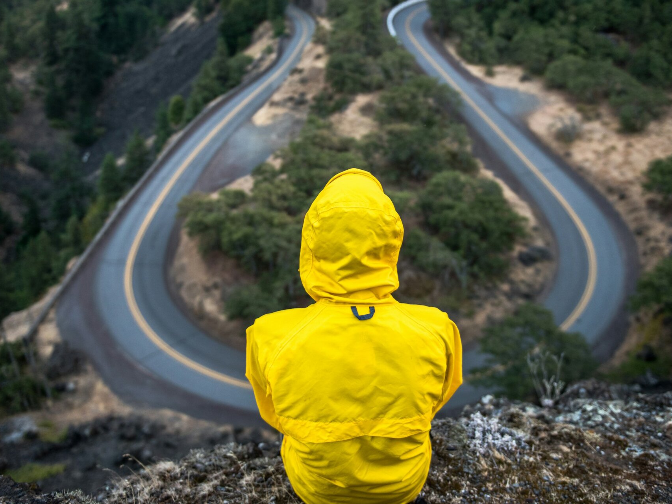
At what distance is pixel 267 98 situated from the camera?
31290mm

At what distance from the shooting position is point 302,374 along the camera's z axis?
2.76m

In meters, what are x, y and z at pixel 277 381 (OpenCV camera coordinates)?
(-0.32, 0.70, 2.81)

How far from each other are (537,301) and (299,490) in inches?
673

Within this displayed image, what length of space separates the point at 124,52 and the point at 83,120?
35.3 feet

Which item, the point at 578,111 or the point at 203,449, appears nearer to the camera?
the point at 203,449

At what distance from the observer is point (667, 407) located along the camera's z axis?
567 centimetres

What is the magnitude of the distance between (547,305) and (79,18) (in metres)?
52.6

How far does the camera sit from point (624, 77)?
2800 cm

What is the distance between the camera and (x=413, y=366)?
9.11ft

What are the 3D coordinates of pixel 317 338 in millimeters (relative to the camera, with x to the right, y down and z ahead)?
(-99, 459, 2734)

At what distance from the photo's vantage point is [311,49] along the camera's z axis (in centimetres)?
3425

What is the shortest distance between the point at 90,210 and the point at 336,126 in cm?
1685

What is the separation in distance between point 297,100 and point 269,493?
2717cm

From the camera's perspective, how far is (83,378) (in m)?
16.5

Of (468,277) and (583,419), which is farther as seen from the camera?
(468,277)

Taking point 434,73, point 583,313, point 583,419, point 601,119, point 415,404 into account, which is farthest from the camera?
point 434,73

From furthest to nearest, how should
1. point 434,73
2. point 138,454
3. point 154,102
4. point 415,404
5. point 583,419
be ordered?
point 154,102
point 434,73
point 138,454
point 583,419
point 415,404

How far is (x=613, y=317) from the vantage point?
17711 mm

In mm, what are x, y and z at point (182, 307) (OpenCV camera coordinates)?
(-5623, 2025, 19061)

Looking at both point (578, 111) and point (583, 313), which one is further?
point (578, 111)

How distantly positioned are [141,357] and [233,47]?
34391 millimetres

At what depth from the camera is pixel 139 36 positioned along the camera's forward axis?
57147 millimetres
